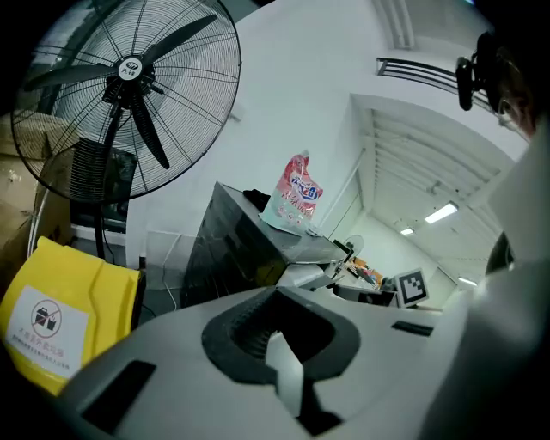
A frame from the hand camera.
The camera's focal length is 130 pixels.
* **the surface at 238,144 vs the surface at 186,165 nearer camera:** the surface at 186,165
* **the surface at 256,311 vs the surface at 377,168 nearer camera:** the surface at 256,311
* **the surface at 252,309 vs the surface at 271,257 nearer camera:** the surface at 252,309
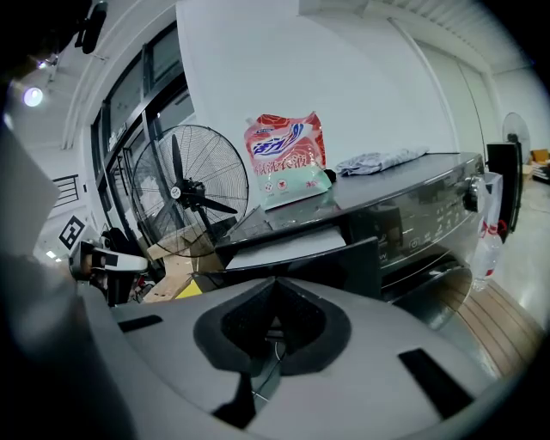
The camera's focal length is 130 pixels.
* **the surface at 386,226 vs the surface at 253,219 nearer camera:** the surface at 386,226
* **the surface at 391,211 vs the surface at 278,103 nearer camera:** the surface at 391,211
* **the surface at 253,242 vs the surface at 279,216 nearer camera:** the surface at 253,242
